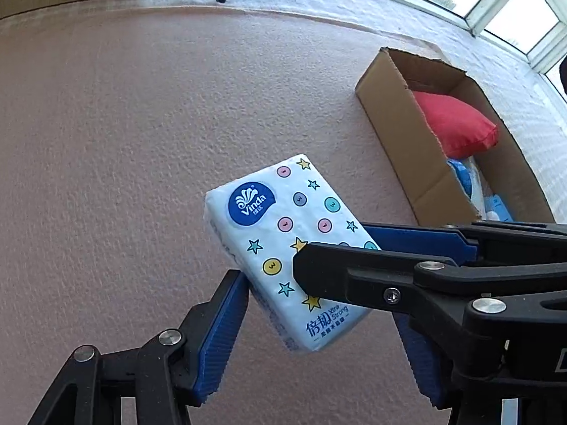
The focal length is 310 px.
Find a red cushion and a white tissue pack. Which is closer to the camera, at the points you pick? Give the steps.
Red cushion: pixel (465, 133), depth ≈ 26.5 cm
White tissue pack: pixel (263, 215), depth ≈ 11.1 cm
Compare the depths: 11.1 < 26.5
Closer to the camera: white tissue pack
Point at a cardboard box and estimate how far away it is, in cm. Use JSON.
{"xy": [434, 193], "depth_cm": 24.8}
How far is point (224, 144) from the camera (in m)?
0.227
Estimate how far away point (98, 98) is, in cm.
19.5
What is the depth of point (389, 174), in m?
0.287
